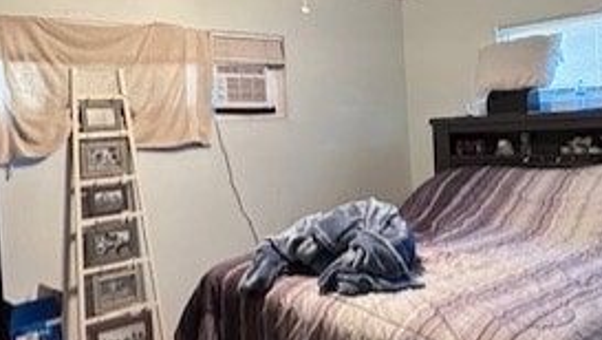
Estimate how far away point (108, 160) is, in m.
3.04
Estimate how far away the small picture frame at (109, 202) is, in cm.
302.9
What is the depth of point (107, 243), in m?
3.03
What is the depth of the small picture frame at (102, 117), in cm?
306.2
